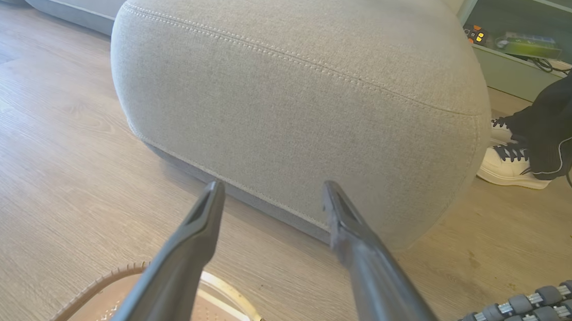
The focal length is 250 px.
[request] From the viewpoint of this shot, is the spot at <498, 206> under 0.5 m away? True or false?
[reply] False
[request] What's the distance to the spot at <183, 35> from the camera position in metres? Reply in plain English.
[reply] Around 0.320 m.
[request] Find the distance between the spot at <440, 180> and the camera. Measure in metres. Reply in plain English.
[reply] About 0.285 m.
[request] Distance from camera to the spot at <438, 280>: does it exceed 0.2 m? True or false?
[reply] True
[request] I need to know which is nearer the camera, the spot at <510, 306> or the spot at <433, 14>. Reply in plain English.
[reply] Closer: the spot at <510, 306>
